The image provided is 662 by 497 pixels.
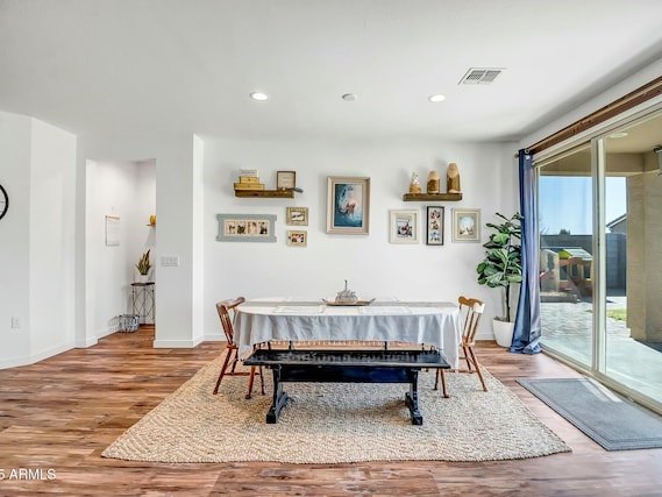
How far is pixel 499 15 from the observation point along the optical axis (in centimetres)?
203

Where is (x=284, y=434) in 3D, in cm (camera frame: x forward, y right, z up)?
(232, -30, -121)

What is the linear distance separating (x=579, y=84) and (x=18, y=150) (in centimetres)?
542

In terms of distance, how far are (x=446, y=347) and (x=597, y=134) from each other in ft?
8.21

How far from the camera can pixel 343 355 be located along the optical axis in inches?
106

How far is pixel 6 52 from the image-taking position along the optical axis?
8.38 ft

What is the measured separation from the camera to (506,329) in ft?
14.1

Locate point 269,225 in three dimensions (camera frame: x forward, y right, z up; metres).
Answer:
(4.67, -0.80, 0.30)

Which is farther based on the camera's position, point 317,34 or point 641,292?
point 641,292

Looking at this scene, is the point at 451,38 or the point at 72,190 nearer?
the point at 451,38

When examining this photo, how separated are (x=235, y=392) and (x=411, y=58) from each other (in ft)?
9.75

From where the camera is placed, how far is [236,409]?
2.72 m

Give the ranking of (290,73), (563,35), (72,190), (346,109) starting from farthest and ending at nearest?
(72,190) → (346,109) → (290,73) → (563,35)

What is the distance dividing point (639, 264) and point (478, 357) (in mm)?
1763

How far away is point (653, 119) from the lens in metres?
2.66

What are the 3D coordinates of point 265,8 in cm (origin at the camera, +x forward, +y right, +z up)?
(202, -37, 136)

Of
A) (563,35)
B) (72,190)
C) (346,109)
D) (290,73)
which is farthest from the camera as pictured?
(72,190)

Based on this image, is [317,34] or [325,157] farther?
[325,157]

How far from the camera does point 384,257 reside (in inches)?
183

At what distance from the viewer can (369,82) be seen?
2.91m

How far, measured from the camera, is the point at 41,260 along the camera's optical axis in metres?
4.00

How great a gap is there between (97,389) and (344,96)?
133 inches

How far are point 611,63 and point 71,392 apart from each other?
5013mm
